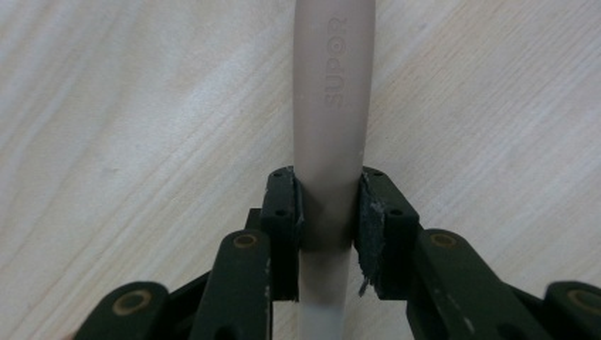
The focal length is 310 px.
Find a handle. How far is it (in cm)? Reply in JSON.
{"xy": [329, 106], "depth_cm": 7.9}
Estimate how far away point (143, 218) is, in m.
0.12
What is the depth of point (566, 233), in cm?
12.4
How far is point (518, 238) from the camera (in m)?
0.12
